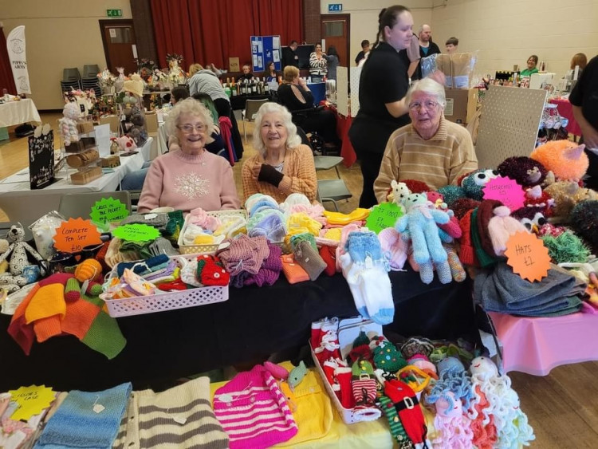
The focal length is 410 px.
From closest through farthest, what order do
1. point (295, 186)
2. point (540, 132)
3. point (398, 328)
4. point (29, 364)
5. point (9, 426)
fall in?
point (9, 426) → point (29, 364) → point (398, 328) → point (295, 186) → point (540, 132)

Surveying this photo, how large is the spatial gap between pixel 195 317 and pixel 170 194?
1.06 metres

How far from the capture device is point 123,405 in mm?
1270

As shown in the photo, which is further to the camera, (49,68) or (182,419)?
(49,68)

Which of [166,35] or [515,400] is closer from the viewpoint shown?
[515,400]

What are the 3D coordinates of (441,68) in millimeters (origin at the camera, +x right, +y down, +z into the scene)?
(1283, -1409, 3660)

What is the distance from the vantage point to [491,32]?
9.78 m

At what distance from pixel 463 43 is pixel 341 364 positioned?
39.2ft

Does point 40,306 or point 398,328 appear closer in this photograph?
point 40,306

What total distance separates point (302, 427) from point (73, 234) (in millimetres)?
1096

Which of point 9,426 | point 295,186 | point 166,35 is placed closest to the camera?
point 9,426

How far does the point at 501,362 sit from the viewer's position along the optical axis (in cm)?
142

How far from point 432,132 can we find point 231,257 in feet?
4.46

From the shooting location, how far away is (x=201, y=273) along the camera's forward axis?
4.30ft

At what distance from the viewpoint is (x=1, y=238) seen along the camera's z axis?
5.34ft

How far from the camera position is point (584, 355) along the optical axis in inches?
56.6

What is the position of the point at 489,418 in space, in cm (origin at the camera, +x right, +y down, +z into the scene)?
(63, 63, 133)

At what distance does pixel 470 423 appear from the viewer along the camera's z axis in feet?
4.31

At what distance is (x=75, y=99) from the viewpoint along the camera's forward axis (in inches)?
137

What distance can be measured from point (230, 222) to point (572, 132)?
506 cm

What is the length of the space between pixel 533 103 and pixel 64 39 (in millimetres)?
13686

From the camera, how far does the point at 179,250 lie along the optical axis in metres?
1.57

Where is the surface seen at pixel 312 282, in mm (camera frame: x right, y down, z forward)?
(50, 207, 1441)
